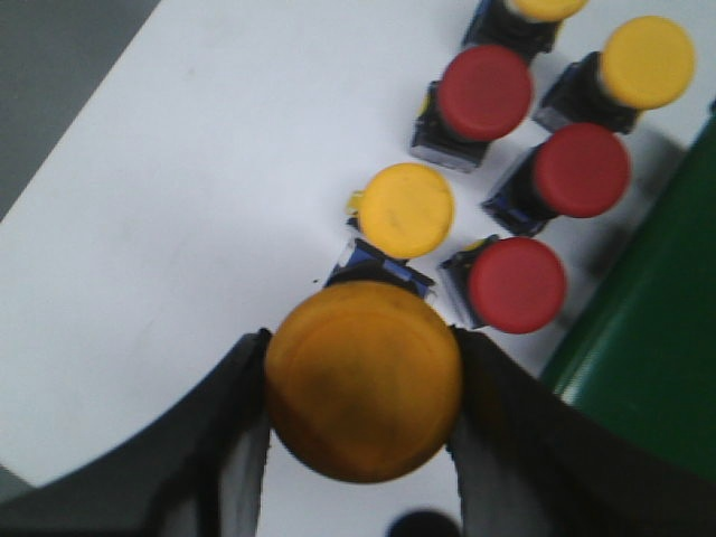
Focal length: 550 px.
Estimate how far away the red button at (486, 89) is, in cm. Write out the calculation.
Physical size ~ 4.0 cm
Opposite edges: (463, 136), (507, 49)
Size in pixels = sqrt((507 - 463)**2 + (136 - 49)**2) = 97 px
Depth = focal length * physical size / size in pixels = 550 * 4.0 / 97 = 22.7 cm
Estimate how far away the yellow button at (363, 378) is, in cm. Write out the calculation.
Physical size ~ 3.9 cm
Opposite edges: (363, 281), (363, 481)
Size in pixels = 481 - 281 = 200 px
Depth = focal length * physical size / size in pixels = 550 * 3.9 / 200 = 10.7 cm
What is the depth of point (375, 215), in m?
0.221
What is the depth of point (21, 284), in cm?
28.4
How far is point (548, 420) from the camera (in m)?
0.082
